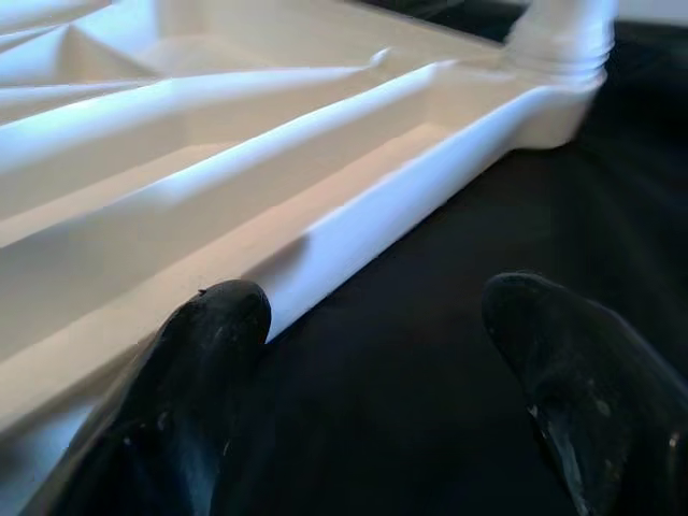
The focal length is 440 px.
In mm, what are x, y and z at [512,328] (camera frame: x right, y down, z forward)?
(34, 15, 87)

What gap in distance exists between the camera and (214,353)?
0.071m

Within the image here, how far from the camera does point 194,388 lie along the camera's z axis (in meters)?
0.064

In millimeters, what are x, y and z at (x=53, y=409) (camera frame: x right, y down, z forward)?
(-64, 34, 96)

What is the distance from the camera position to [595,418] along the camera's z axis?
0.207ft

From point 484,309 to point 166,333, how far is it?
6.9 cm

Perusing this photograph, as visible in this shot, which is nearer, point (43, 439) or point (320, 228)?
point (43, 439)

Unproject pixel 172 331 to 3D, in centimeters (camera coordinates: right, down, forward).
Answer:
(-2.8, 1.3, 7.2)

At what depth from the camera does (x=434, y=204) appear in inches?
6.84

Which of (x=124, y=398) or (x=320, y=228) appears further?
(x=320, y=228)

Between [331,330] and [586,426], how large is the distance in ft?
0.324

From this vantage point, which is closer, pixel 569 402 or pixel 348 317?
pixel 569 402

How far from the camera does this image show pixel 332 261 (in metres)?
0.143

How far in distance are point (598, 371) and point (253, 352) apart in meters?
0.062

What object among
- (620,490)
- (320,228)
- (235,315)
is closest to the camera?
(620,490)

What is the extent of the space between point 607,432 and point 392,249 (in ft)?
0.426

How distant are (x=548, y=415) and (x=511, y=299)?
0.024 meters

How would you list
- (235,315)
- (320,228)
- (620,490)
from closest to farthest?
1. (620,490)
2. (235,315)
3. (320,228)

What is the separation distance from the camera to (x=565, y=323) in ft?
0.247

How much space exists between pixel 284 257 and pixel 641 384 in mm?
91

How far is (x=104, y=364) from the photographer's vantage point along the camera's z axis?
0.341 feet

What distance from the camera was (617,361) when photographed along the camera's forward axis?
0.064 m

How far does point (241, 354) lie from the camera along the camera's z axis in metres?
0.081
